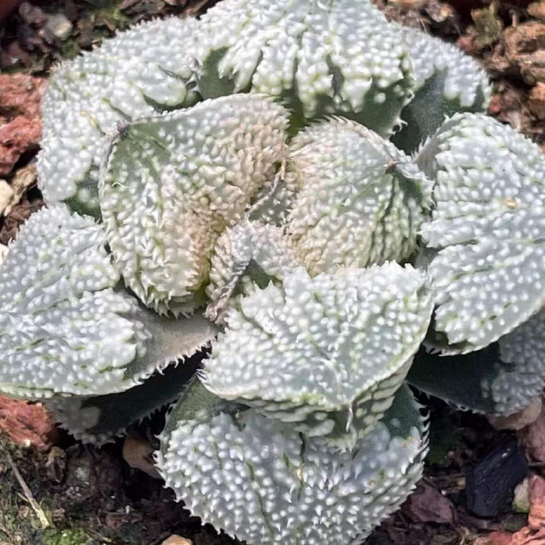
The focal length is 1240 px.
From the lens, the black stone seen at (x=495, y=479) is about 15 centimetres away.
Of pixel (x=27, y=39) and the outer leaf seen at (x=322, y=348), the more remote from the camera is pixel (x=27, y=39).
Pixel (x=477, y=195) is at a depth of 13 centimetres.
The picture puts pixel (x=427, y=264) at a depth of 13 centimetres.
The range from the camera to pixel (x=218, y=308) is 13 centimetres.
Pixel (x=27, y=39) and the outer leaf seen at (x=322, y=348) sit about 7 centimetres from each other.
